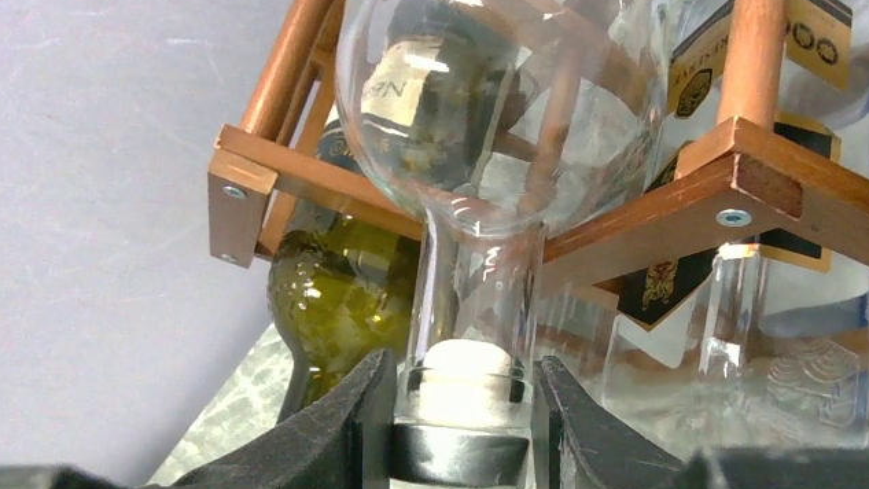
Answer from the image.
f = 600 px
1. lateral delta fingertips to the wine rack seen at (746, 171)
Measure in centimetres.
right 5.8cm
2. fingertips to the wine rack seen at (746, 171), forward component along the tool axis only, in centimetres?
about 1.8cm
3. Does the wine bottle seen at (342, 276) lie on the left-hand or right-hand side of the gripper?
left
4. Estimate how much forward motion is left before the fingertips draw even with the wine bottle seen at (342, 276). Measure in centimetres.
about 7.8cm
